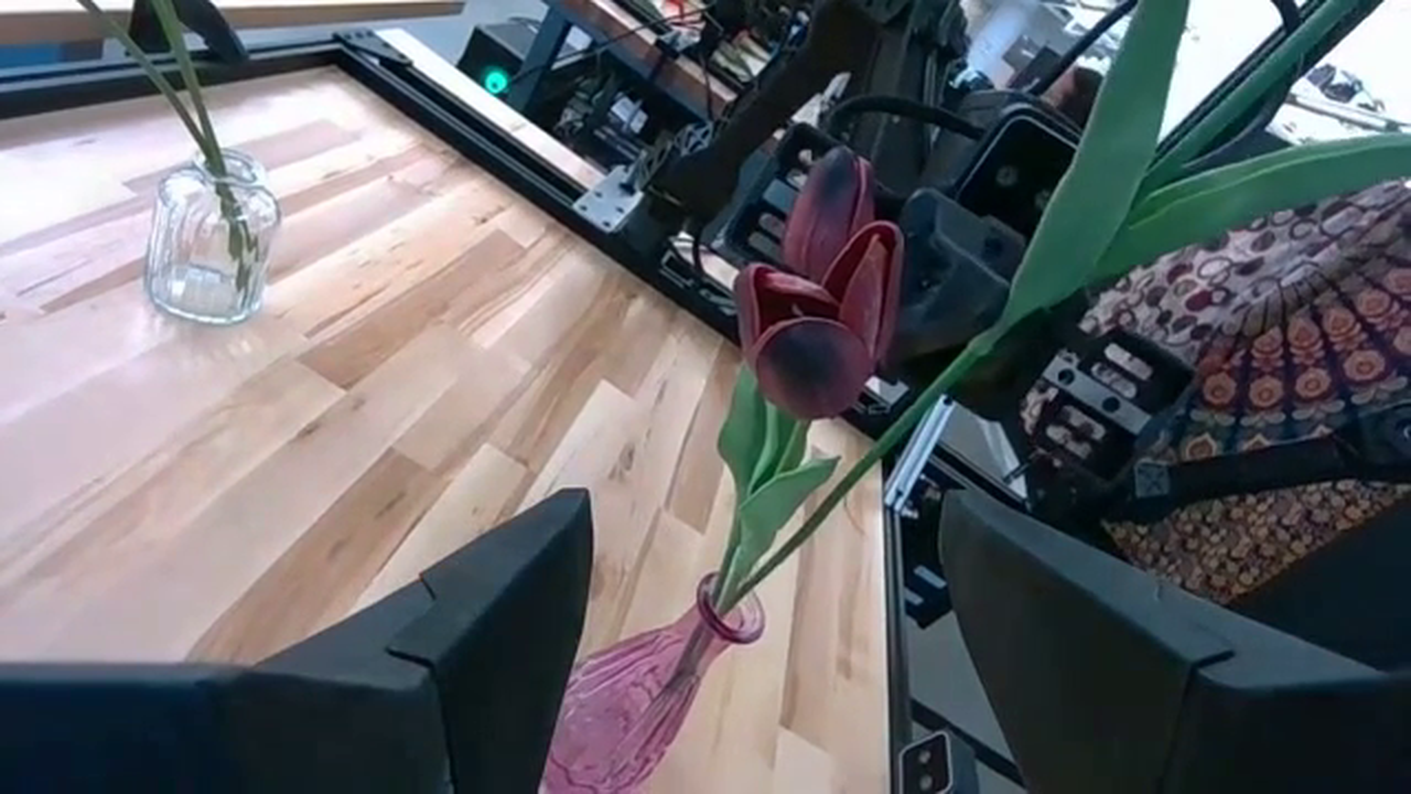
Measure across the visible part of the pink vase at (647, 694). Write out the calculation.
Physical span ≈ 5.4 cm
Edges: (596, 655), (683, 723)
Span in pixels = √((683 − 596)² + (723 − 655)²) = 110 px
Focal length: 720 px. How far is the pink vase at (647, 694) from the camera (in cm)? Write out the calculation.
Distance = focal length × physical span / span in pixels = 720 × 5.4 / 110 = 35.3 cm
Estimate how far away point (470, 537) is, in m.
0.445
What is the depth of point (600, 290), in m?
0.745
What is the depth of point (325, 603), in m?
0.366
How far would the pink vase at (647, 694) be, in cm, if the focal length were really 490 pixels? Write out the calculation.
Distance = focal length × physical span / span in pixels = 490 × 5.4 / 110 = 24.1 cm
